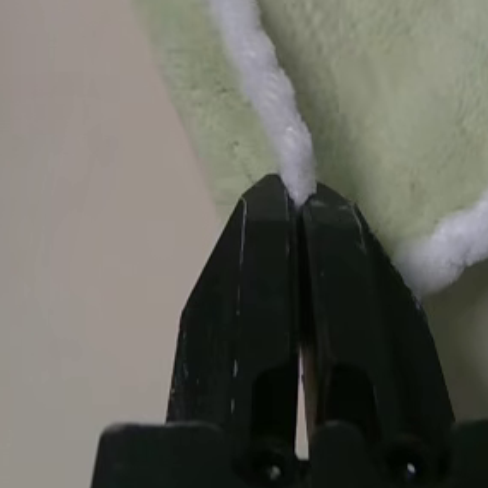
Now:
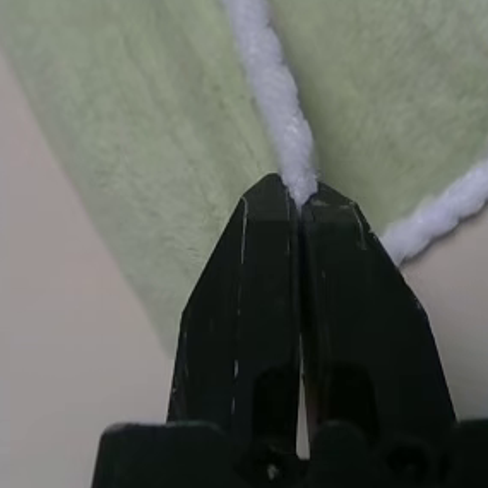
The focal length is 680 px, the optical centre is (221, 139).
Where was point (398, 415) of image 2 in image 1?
on the gripper
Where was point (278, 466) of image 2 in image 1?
on the gripper
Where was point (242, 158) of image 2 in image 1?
out of view
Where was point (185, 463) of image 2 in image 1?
on the gripper
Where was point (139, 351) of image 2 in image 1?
hidden
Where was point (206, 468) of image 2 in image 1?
on the gripper
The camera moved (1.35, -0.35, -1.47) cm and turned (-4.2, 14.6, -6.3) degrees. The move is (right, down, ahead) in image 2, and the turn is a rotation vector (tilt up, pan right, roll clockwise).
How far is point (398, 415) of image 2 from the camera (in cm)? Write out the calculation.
Same point in image 1: it moves with the camera, so can't triangulate
Estimated depth ≈ 7.2 cm
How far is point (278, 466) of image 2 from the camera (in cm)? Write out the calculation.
Same point in image 1: it moves with the camera, so can't triangulate
Estimated depth ≈ 6.6 cm
